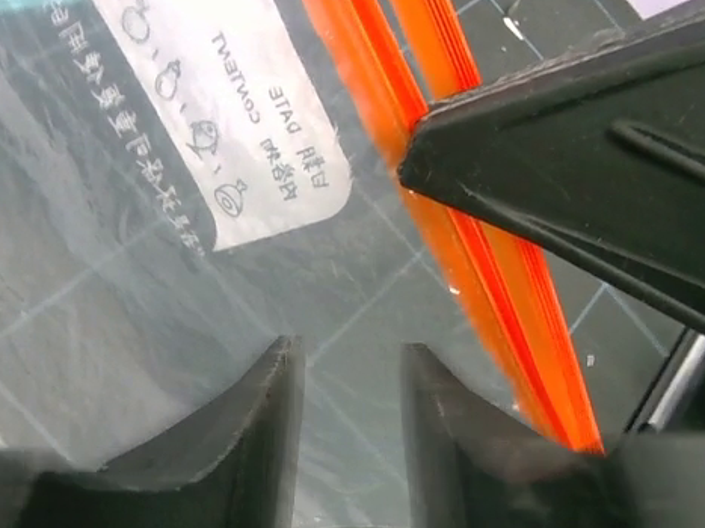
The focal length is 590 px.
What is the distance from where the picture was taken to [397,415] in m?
0.328

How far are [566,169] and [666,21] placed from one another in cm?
3.0

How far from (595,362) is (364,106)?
339 millimetres

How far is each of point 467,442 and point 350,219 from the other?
27.9 cm

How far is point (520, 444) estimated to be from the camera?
0.080 meters

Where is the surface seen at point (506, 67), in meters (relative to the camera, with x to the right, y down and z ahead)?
(0.115, -0.147, 0.444)

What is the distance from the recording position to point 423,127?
10.3cm

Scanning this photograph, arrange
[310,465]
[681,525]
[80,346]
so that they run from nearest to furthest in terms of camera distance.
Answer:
[681,525]
[80,346]
[310,465]

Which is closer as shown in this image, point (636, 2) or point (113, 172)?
point (113, 172)

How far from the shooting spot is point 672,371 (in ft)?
1.345

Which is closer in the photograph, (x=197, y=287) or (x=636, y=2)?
(x=197, y=287)

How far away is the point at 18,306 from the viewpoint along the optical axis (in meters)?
0.276

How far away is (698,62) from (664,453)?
7.6 centimetres

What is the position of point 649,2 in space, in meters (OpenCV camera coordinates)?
(0.270, -0.238, 0.536)

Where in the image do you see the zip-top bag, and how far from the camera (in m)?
(363, 279), 0.346 m

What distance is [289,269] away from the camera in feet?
1.087

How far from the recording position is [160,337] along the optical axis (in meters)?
0.295

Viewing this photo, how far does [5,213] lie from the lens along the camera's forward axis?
286 mm
